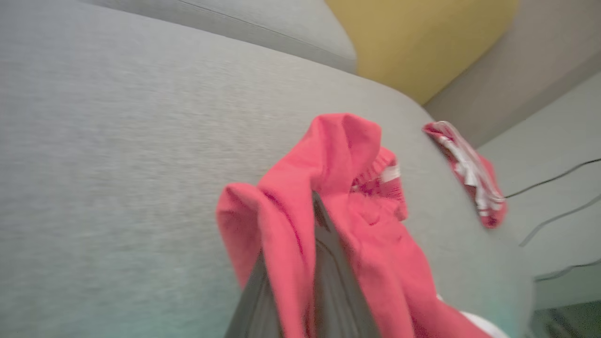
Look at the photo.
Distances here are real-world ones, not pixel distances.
point (432,62) to point (186,293) dist: 81 cm
point (151,50) to point (255,174) dist: 13 cm
point (402,64) to point (183,67) dist: 64 cm
point (402,64) or point (79,270) nearer camera: point (79,270)
point (255,174) camera depth: 17 cm
point (432,62) distance to camera: 66 cm
camera depth of point (151,50): 18 cm
nearer to lens (point (186,293) / point (183,67)): point (186,293)
